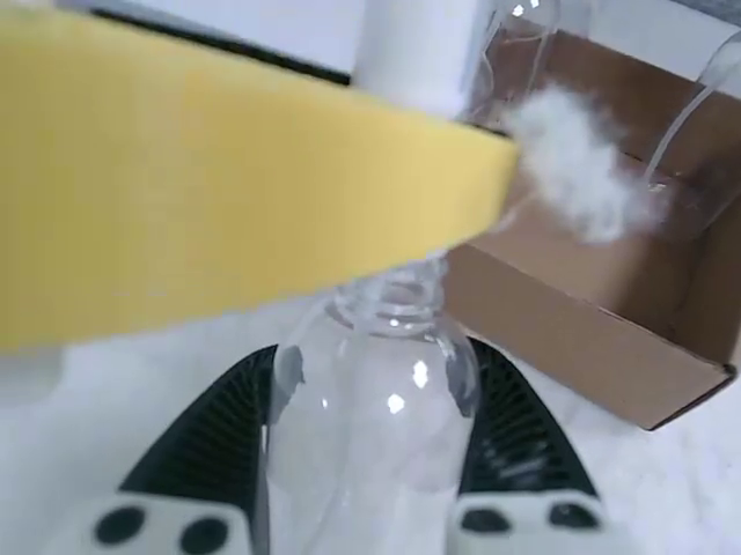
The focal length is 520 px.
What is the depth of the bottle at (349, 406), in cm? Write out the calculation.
Physical span ≈ 4.3 cm
Endpoints: (271, 406), (476, 406)
Span in pixels = 476 - 271 = 205 px
Depth = focal length · physical span / span in pixels = 520 · 4.3 / 205 = 10.9 cm
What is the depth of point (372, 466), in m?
0.107
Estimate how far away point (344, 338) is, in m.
0.106
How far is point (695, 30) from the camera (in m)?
0.365
